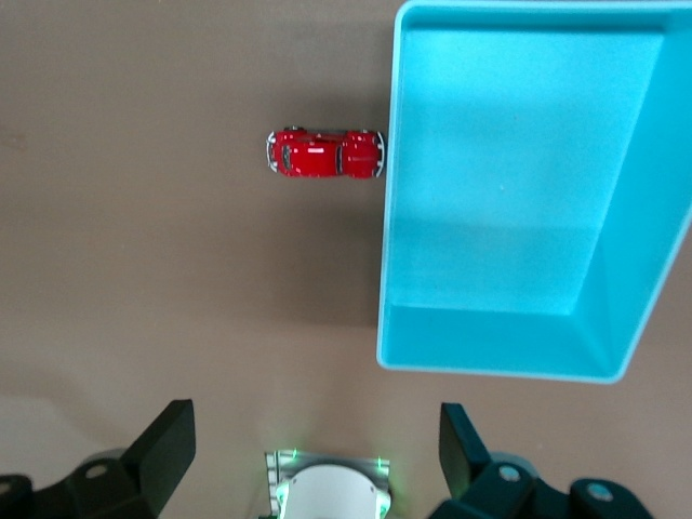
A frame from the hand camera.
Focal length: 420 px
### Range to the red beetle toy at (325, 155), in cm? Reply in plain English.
The range from the camera to the red beetle toy at (325, 155) is 39.2 cm.

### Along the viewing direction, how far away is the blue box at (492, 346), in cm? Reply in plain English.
The blue box at (492, 346) lies at roughly 44.5 cm from the camera.

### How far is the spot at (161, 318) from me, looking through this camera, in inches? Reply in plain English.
The spot at (161, 318) sits 21.3 in from the camera.

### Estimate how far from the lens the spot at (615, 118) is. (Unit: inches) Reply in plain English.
From the lens, the spot at (615, 118) is about 15.3 in away.

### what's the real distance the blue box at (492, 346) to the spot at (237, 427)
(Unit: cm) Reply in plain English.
distance from the blue box at (492, 346) to the spot at (237, 427) is roughly 40.5 cm

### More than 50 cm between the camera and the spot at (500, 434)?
Yes

